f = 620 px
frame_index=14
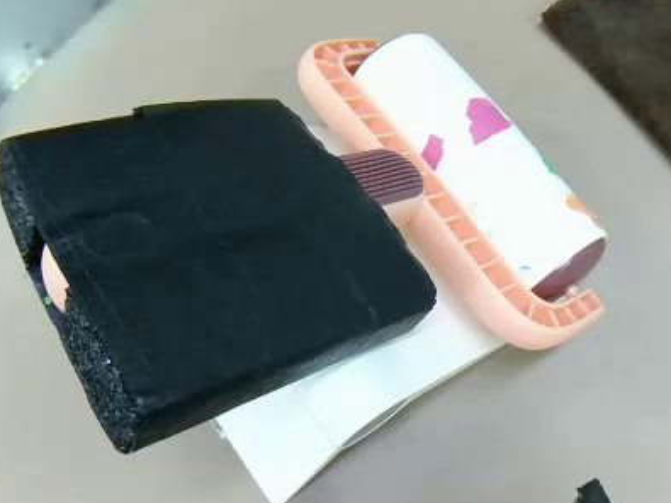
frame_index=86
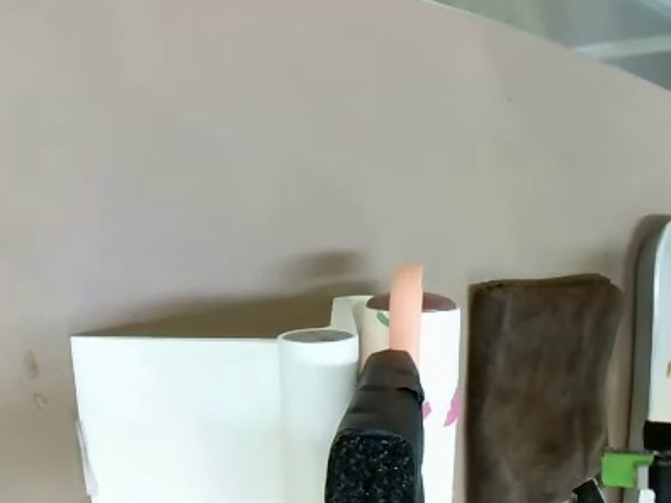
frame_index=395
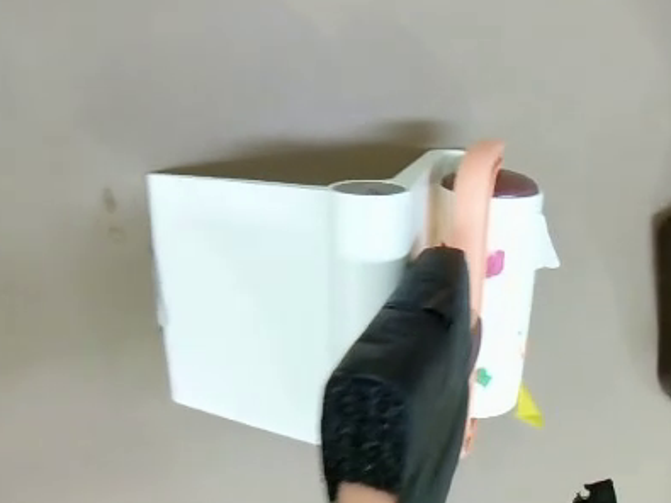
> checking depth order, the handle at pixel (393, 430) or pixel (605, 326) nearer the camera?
the handle at pixel (393, 430)
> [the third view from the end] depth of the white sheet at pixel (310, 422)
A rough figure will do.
19 centimeters
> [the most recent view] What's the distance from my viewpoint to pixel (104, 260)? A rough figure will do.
24 centimeters
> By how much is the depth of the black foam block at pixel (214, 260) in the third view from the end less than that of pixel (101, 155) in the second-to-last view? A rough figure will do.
10 centimeters
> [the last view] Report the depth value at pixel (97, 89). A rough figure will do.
22 centimeters
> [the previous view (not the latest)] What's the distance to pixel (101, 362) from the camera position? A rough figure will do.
21 centimeters
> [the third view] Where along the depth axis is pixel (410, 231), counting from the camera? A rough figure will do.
18 centimeters
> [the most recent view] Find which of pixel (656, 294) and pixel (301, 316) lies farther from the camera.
pixel (656, 294)
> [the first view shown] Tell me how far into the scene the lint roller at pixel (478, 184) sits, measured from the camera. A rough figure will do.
19 centimeters
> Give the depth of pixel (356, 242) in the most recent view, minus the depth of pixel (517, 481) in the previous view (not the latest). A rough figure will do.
-19 centimeters
